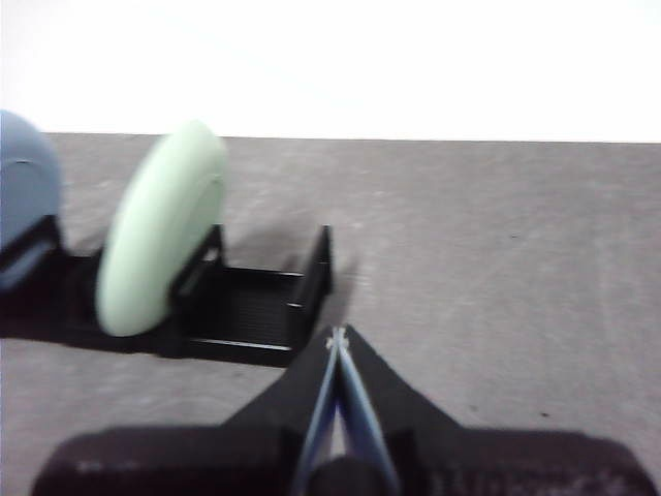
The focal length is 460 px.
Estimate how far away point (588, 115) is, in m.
0.743
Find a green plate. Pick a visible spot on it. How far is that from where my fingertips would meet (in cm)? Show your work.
Where the fingertips would meet: pixel (338, 336), depth ≈ 13.4 cm
Green plate: pixel (160, 238), depth ≈ 34.0 cm
Forward = object depth - fingertip depth = 34.0 - 13.4 = 20.6 cm
Right of the fingertips ≈ -13.0 cm
Down from the fingertips ≈ -3.2 cm
Distance = √(forward² + right² + down²) = √(20.6² + (-13.0)² + (-3.2)²) = 24.6 cm
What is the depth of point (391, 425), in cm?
7.9
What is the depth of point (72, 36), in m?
0.808
